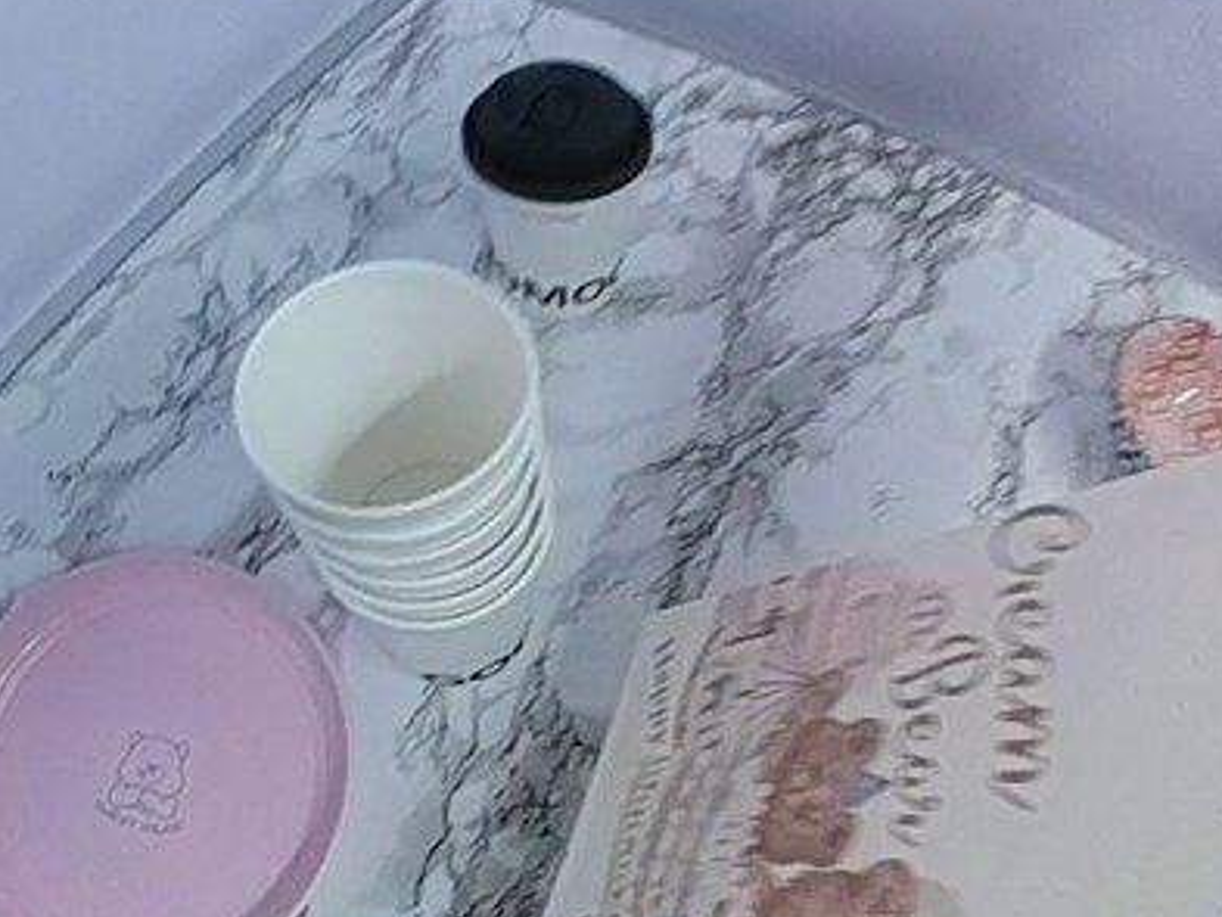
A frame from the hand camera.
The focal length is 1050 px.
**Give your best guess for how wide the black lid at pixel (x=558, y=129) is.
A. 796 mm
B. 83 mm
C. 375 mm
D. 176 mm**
B. 83 mm

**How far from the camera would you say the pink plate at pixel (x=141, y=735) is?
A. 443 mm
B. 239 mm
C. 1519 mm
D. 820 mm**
A. 443 mm

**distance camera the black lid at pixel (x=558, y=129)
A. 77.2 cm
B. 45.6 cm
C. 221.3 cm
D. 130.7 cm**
B. 45.6 cm

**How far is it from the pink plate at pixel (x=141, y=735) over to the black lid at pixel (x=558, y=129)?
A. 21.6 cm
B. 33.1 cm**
B. 33.1 cm

